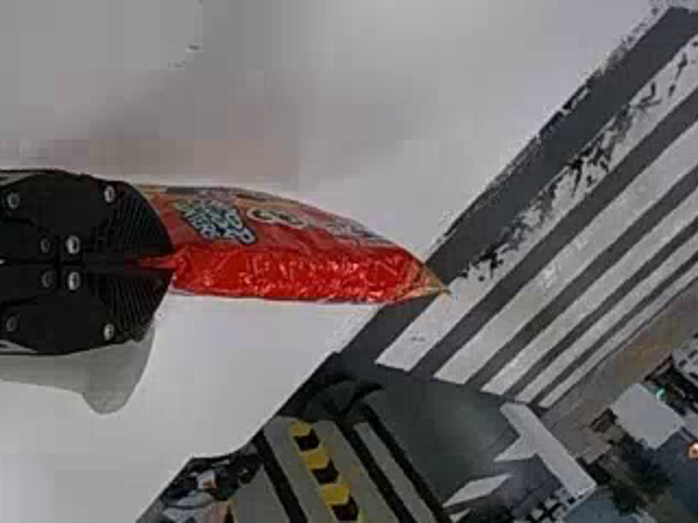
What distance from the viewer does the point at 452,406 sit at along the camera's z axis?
3.73 m

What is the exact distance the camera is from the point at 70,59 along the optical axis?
26.6 centimetres

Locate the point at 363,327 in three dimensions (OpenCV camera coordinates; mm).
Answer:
(61, 307, 2202)

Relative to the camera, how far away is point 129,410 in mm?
495

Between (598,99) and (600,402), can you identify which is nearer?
(598,99)

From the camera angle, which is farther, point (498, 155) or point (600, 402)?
point (600, 402)

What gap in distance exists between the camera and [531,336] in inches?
142.90

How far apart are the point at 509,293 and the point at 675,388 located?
24.664ft

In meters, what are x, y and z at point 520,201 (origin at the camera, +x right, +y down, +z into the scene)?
(0.784, -0.278, 2.243)

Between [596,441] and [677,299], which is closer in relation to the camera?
[677,299]

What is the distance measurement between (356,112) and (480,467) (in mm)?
6503

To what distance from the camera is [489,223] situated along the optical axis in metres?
2.21

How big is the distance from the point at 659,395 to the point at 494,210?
705.2 cm

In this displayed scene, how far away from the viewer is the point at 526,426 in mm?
4520

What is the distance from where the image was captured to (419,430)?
12.100 feet

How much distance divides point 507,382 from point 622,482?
31.134 ft

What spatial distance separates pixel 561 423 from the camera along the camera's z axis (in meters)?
6.43
